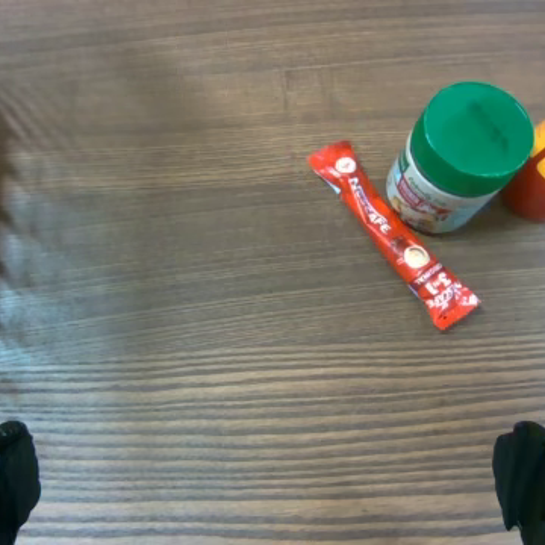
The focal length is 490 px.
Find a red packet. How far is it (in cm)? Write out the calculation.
Location: (448, 300)
Endpoints: (327, 147), (461, 317)
Size in pixels = √((461 - 327)² + (317 - 147)²) = 216 px
Actual size ≈ 15.3 cm
Distance from the camera = focal length · actual size / size in pixels = 490 · 15.3 / 216 = 34.7 cm
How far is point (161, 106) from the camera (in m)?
0.379
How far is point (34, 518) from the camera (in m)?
0.287
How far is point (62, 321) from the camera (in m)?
0.324
